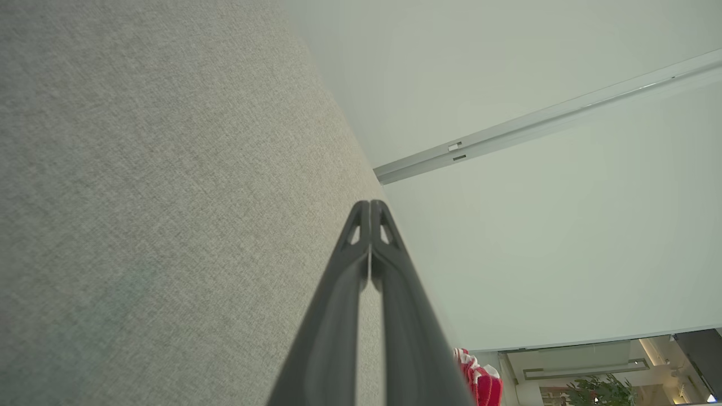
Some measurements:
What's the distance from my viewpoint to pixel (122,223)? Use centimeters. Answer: Pixel (122,223) sits about 12.9 centimeters away.
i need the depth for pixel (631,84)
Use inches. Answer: About 22.9 inches from the camera.
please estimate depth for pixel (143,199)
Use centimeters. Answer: Roughly 13.9 centimeters.
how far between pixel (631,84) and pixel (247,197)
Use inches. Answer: My estimate is 32.4 inches.
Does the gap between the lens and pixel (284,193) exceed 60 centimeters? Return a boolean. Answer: False
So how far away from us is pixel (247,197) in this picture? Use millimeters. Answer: I'd say 197 millimeters.
